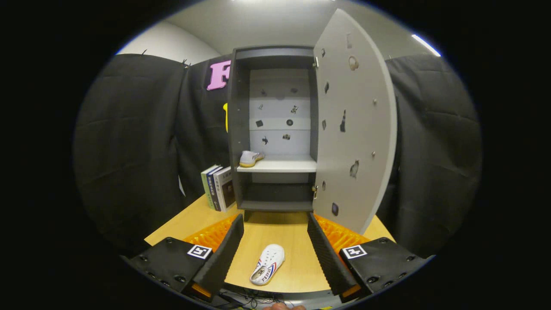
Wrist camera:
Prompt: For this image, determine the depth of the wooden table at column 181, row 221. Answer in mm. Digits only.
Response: 527

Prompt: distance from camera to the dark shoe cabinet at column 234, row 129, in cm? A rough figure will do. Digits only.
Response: 49

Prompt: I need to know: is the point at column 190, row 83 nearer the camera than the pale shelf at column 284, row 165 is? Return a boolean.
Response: false

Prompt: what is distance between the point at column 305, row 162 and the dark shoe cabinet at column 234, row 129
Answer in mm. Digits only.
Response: 346

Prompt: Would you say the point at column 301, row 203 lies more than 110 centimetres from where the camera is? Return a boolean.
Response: false

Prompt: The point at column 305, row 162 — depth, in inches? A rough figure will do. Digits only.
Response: 25

